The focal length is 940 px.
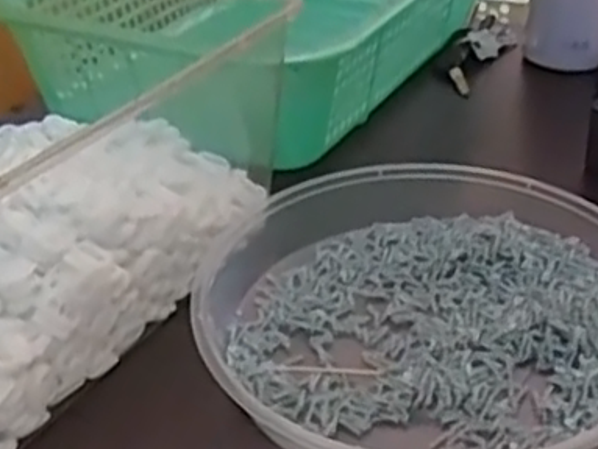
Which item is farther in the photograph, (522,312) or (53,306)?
(522,312)

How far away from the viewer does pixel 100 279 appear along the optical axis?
0.44 m

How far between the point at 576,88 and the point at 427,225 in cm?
27.8

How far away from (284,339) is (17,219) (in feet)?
0.48

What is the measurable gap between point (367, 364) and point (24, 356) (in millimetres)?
163

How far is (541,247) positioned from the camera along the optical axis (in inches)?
20.63

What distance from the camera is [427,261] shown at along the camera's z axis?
1.751 feet

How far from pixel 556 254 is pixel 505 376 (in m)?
0.10

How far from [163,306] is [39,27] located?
0.804 feet

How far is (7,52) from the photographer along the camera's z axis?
2.346 feet

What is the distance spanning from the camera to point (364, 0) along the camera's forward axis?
89.9 centimetres

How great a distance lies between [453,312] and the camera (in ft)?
1.63

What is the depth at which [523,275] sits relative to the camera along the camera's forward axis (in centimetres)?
50.8

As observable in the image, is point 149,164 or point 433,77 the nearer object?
point 149,164

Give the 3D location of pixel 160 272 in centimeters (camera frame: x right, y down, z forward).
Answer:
(-7.2, 2.4, 49.0)

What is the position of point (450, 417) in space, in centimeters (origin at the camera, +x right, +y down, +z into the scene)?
(7.0, 8.9, 43.6)

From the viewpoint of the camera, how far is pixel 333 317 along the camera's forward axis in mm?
502

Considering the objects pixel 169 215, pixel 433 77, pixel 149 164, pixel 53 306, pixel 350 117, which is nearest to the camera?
pixel 53 306

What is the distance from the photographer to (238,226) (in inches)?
21.31

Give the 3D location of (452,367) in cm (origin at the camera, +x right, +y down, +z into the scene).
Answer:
(7.5, 7.0, 45.8)

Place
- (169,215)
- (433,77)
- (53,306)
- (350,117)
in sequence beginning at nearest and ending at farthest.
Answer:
(53,306), (169,215), (350,117), (433,77)

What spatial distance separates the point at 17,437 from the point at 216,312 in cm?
12.0

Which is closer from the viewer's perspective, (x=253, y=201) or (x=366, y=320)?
(x=366, y=320)
